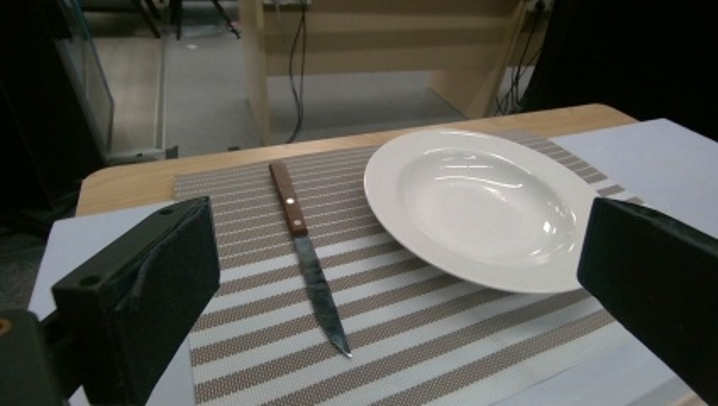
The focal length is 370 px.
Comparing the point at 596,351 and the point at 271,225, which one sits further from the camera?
the point at 271,225

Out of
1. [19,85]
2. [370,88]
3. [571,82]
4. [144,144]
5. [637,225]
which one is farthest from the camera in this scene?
[370,88]

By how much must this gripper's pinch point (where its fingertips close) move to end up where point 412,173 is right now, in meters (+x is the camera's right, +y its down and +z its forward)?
(0.041, -0.031, 0.243)

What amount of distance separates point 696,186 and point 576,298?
28.7cm

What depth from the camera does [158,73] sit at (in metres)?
2.142

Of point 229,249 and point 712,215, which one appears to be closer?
point 229,249

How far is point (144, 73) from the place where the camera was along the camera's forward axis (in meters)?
2.126

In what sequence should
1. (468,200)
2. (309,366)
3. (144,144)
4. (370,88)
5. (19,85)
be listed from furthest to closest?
(370,88)
(144,144)
(19,85)
(468,200)
(309,366)

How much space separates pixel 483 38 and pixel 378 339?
179.5 centimetres

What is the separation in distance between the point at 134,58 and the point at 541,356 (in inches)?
108.06

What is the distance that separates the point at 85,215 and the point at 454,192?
0.338 meters

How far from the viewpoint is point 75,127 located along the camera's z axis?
1.128 meters

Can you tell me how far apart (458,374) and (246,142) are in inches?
61.82

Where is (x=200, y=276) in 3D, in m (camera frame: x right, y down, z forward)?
(-0.035, 0.016, 0.082)

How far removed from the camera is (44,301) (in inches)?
9.29

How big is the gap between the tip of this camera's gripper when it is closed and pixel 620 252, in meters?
0.058

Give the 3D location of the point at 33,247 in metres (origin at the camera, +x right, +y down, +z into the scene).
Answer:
(-0.966, 0.132, 1.080)

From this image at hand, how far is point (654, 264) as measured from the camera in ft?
0.247

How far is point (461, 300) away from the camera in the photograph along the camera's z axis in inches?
10.58

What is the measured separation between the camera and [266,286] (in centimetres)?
26.2

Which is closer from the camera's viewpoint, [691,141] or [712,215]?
[712,215]

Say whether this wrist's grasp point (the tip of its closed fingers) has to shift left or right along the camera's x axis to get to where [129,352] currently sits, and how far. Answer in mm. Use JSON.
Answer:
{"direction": "left", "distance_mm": 47}

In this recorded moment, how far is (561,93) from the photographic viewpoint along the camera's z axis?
1.435 meters

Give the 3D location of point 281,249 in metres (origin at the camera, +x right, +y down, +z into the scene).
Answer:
(-0.061, 0.037, 0.291)

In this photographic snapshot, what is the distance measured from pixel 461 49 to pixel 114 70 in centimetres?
195.2

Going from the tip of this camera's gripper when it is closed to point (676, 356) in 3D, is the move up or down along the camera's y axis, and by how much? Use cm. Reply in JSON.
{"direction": "down", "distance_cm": 2.8}

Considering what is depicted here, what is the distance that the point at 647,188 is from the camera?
16.36 inches
